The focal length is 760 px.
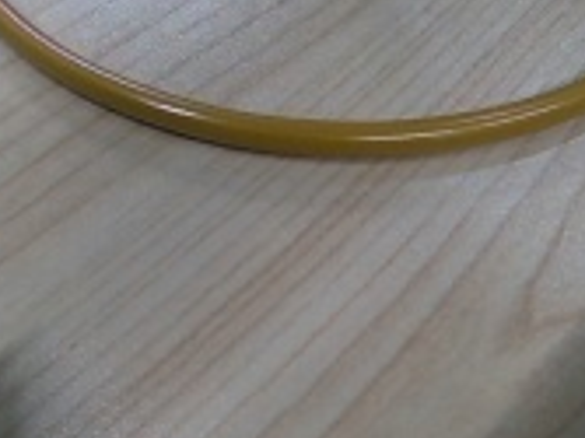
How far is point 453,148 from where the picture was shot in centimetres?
12.2

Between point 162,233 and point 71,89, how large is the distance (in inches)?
1.25

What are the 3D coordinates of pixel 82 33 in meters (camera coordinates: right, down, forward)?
(-0.037, -0.032, 0.132)

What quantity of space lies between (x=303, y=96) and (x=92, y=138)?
3.5cm

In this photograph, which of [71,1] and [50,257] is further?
[71,1]

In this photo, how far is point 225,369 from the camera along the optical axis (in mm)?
102

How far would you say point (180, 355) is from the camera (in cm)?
10.3

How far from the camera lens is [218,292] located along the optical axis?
0.108 metres

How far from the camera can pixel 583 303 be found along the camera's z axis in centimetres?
10.9

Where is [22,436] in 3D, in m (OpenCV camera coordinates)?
(-0.036, 0.029, 0.096)

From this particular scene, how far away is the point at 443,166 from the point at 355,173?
0.045 feet

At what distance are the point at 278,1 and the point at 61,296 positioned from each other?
0.215ft

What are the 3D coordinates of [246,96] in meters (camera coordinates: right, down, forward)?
(-0.008, -0.020, 0.126)

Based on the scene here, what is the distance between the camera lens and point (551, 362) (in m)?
0.105

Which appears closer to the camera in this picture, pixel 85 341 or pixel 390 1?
pixel 85 341

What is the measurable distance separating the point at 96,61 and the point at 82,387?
5.7cm

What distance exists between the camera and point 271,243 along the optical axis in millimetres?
112

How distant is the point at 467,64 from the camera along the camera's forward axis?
0.431ft

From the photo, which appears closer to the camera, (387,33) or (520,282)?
(520,282)

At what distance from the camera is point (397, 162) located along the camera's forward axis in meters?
0.120

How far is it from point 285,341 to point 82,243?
0.034 m
